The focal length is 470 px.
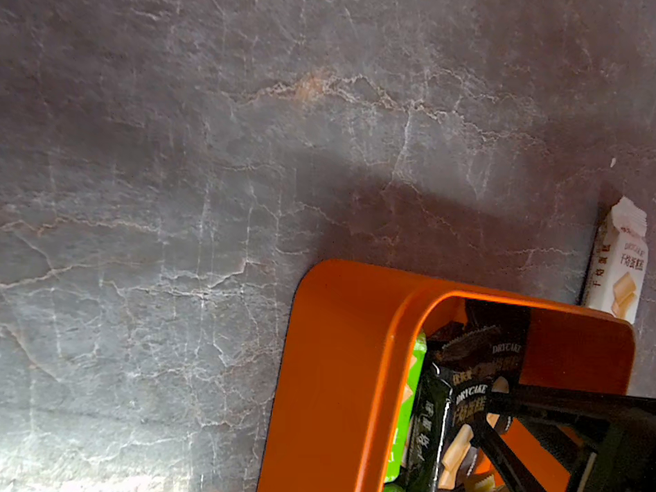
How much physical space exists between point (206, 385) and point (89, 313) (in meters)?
0.059

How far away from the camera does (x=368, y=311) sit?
0.615ft

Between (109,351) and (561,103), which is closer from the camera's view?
(109,351)

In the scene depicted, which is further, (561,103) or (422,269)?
(561,103)

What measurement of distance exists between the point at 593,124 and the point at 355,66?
215 mm

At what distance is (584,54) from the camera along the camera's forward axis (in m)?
0.347

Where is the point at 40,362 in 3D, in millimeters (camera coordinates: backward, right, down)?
(-137, -96, 37)

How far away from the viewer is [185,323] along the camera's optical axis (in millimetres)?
174

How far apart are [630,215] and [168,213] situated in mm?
355

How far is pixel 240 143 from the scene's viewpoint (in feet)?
0.599

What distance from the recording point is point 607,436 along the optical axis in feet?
0.719

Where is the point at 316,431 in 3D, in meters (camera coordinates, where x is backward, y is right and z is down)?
(-0.192, -0.006, 0.071)

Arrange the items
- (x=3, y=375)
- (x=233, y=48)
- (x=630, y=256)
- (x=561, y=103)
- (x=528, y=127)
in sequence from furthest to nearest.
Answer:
(x=630, y=256)
(x=561, y=103)
(x=528, y=127)
(x=233, y=48)
(x=3, y=375)

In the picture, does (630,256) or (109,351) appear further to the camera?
(630,256)

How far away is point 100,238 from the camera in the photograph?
0.147m

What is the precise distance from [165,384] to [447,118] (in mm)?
188

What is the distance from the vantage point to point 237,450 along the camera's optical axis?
19.8 centimetres

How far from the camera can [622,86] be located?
1.268 feet

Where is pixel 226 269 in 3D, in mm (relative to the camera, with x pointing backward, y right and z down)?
(-185, -42, 9)

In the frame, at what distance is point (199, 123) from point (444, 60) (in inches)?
5.55

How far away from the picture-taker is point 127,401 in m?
0.160

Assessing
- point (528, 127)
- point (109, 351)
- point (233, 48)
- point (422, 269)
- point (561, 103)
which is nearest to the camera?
point (109, 351)

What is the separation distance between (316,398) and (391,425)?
0.115 ft
